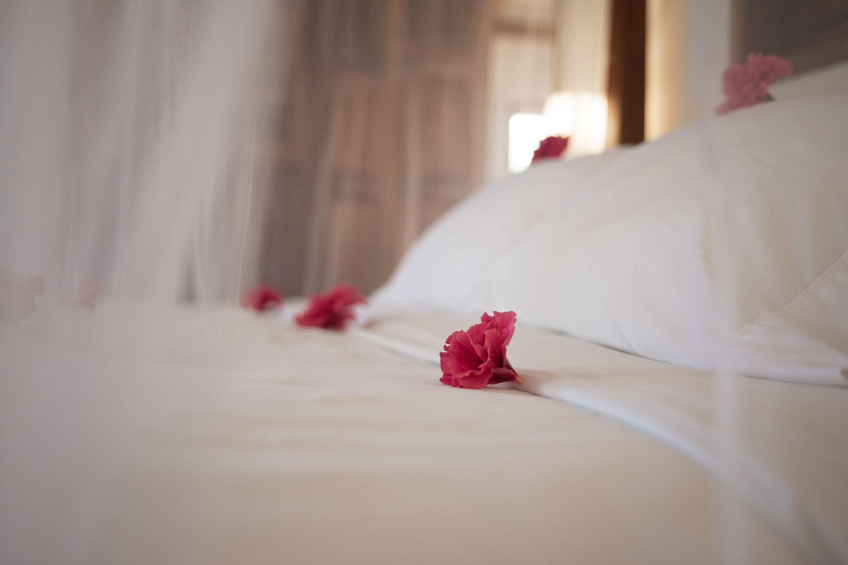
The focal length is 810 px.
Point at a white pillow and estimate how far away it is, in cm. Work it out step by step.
Location: (482, 234)
Opposite edges: (372, 303), (622, 151)
Size in the image = sqrt((622 - 372)^2 + (303 - 151)^2) = 293 px
True size ≈ 36.7 cm
Distance from the camera = focal length * true size / size in the image = 810 * 36.7 / 293 = 101.5 cm
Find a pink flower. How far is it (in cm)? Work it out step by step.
Location: (480, 353)
Opposite edges: (448, 383), (515, 312)
Size in the image = sqrt((515 - 448)^2 + (383 - 312)^2) = 98 px
True size ≈ 7.3 cm
Distance from the camera = focal length * true size / size in the image = 810 * 7.3 / 98 = 60.3 cm
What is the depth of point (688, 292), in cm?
63.9
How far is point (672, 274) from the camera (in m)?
0.653
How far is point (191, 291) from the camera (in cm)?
60.9
